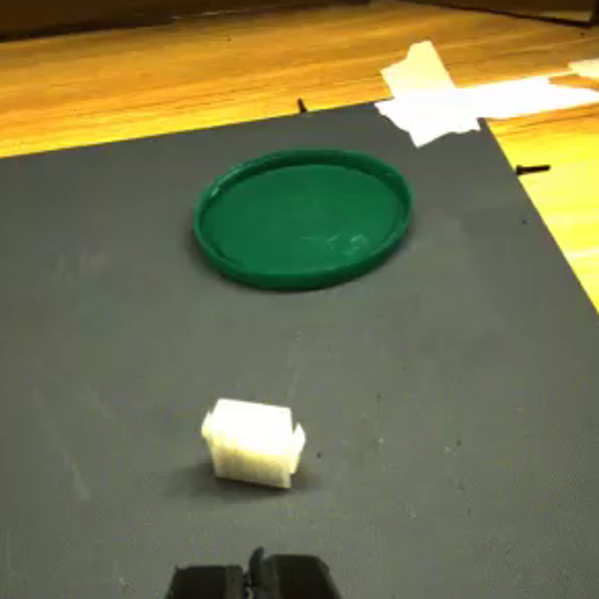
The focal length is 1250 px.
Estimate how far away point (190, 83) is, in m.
0.520
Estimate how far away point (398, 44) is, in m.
0.524
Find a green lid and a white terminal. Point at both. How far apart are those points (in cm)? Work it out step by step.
Green lid: pixel (305, 219), depth ~ 43.0 cm
White terminal: pixel (254, 441), depth ~ 32.9 cm
Offset across the image ~ 8.1 cm
Depth offset = 43.0 - 32.9 = 10.1 cm
Total distance = sqrt(offset across the image**2 + depth offset**2) = sqrt(8.1**2 + 10.1**2) = 12.9 cm
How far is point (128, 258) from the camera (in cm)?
41.3
